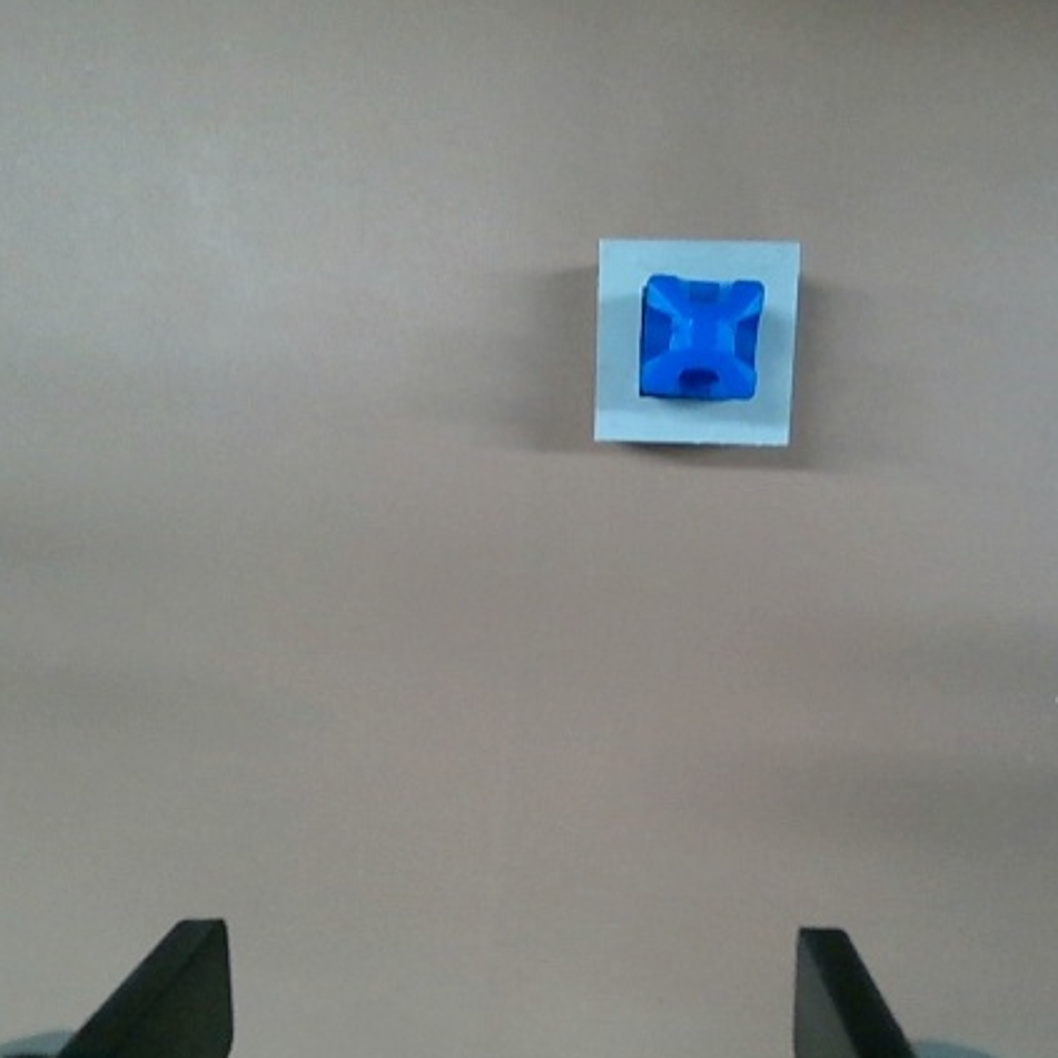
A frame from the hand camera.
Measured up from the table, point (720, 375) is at 10 cm.
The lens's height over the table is 54 cm.
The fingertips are 39 cm off the table.
